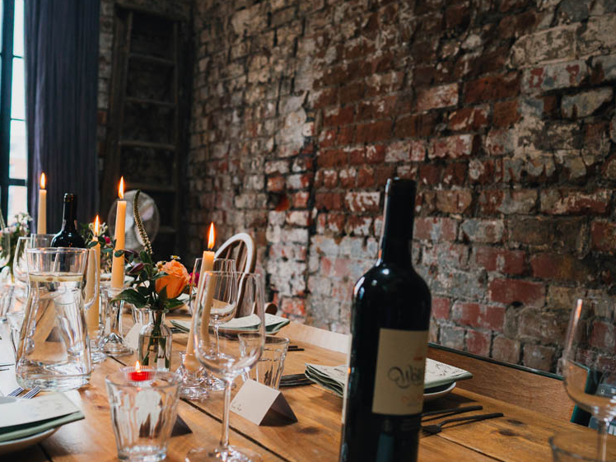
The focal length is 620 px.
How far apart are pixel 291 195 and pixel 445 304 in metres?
1.23

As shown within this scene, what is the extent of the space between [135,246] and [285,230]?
37.5 inches

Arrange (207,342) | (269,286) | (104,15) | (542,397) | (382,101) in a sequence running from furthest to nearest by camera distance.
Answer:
(104,15)
(269,286)
(382,101)
(542,397)
(207,342)

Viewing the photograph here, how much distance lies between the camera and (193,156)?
14.5 feet

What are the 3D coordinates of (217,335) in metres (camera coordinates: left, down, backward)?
(0.11, 0.13, -0.79)

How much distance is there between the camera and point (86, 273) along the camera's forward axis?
1.29 meters

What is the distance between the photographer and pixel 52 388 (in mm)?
1003

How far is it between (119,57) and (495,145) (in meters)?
2.85

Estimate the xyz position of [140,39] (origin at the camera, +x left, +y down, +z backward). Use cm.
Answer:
(117, -133, -437)

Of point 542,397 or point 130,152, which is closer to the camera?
point 542,397

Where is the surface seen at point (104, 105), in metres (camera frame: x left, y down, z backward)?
(1.37, -0.85, -4.20)

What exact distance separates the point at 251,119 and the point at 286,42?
20.4 inches

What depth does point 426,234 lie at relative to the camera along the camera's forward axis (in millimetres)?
2534

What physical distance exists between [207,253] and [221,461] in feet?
1.11

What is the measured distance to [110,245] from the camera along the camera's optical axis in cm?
141

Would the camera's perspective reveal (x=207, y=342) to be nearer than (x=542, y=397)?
Yes

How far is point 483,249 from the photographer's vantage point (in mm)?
2316

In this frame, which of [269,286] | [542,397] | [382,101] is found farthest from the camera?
[269,286]

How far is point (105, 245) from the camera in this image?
1420mm

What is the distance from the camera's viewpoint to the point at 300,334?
168cm

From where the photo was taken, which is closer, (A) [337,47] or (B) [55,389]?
(B) [55,389]

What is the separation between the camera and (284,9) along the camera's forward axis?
3569mm

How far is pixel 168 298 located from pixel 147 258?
0.25 ft
